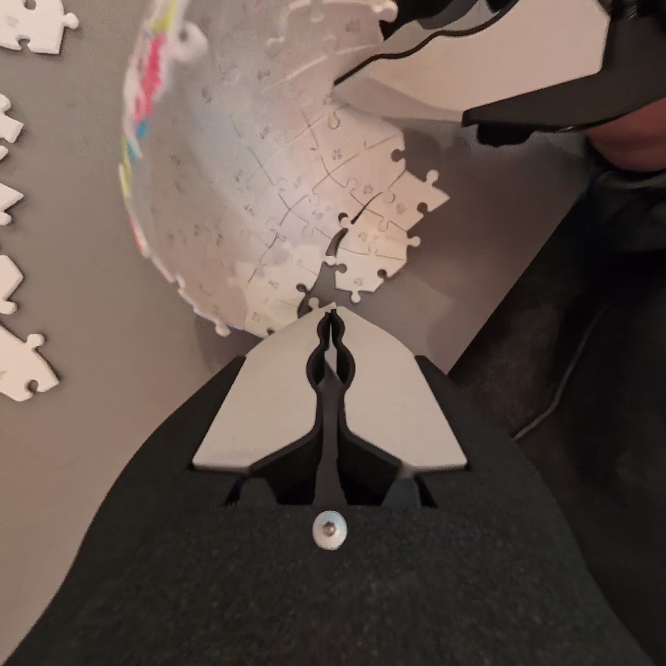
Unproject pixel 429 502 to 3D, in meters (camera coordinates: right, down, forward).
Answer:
(0.020, 0.034, 0.058)

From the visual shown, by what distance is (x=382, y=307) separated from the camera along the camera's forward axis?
17.2cm

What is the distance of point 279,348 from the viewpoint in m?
0.10

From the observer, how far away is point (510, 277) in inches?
7.71

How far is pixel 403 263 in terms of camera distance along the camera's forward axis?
173 millimetres

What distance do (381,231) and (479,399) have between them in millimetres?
165

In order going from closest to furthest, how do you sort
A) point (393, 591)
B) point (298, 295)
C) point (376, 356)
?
1. point (393, 591)
2. point (376, 356)
3. point (298, 295)

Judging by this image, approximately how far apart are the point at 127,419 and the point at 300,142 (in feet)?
0.51

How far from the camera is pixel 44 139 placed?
0.13m

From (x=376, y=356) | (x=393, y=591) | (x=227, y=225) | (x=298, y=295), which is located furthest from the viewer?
(x=298, y=295)

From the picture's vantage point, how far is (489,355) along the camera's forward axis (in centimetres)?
24.5

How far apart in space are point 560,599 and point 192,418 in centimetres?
7.8

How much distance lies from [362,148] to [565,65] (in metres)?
0.08

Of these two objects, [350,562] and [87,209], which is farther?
[87,209]

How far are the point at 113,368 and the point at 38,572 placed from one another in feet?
0.29

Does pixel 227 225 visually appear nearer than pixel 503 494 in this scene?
No

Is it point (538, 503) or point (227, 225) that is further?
point (227, 225)

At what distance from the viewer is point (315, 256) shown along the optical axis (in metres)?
0.16

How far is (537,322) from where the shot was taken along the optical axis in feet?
0.82

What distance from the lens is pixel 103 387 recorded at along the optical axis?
13.4 centimetres

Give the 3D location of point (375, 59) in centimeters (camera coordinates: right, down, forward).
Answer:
(1.6, -10.4, 10.8)

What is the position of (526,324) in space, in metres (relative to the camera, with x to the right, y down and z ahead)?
(0.171, -0.008, 0.250)

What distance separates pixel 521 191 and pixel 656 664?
26.9 centimetres
